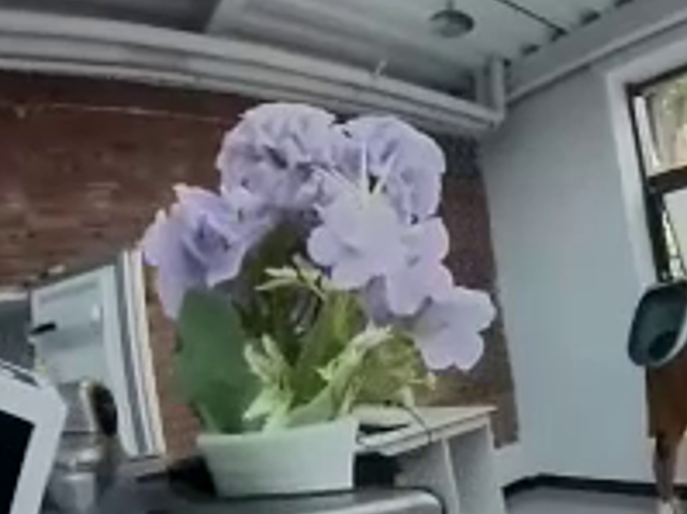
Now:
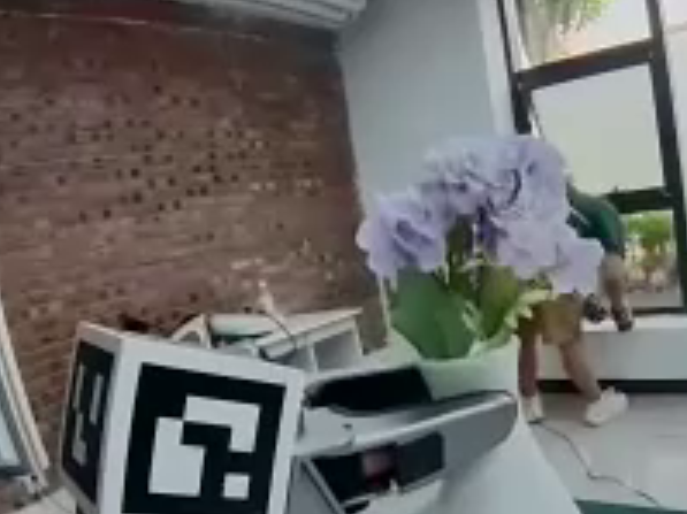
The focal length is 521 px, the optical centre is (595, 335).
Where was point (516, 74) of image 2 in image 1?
[648, 178]
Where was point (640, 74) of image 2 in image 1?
out of view
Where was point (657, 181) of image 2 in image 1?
out of view
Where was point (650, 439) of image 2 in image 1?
out of view
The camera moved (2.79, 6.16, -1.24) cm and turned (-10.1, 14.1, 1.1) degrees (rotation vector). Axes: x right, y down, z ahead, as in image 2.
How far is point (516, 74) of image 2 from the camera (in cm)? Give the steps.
Match in image 1: (648, 178)
Lens distortion: too large to triangulate
Depth by eye ≈ 295.0 cm
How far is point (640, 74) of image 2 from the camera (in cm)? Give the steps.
Match in image 1: out of view, so can't triangulate
Depth by eye ≈ 273.1 cm
